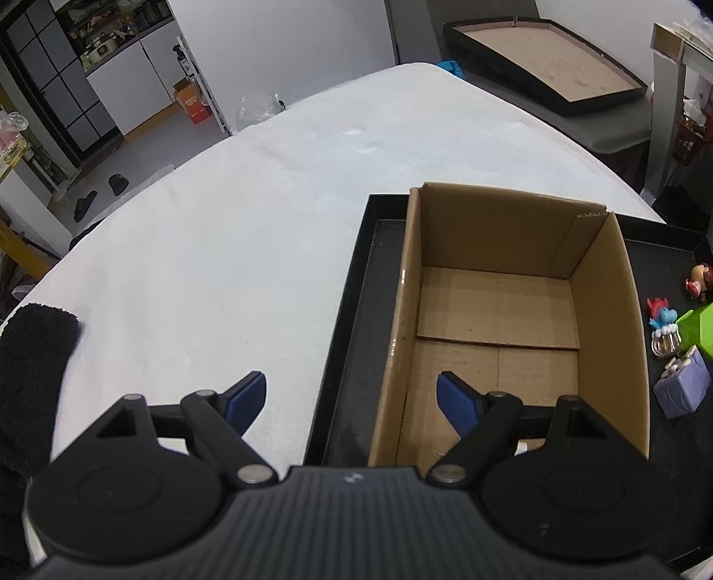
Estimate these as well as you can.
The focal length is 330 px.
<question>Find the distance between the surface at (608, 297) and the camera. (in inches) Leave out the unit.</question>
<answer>7.1</answer>
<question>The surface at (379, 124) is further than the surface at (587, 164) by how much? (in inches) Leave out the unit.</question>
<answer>5.0</answer>
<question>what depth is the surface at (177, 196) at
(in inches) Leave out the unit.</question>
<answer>18.7</answer>
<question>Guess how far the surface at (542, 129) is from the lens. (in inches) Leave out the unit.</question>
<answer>14.6</answer>
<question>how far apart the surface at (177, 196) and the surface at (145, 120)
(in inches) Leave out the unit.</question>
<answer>89.0</answer>
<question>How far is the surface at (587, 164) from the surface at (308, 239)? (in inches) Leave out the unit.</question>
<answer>14.5</answer>
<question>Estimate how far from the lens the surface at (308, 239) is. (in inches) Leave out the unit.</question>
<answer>14.0</answer>
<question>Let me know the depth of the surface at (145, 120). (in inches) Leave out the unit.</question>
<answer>75.1</answer>
